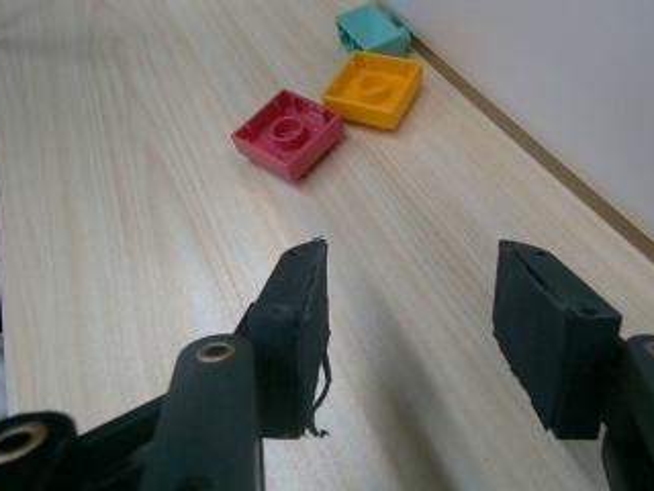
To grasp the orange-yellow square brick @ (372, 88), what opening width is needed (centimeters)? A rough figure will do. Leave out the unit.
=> 3
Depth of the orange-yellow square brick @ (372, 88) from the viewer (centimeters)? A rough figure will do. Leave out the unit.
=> 19
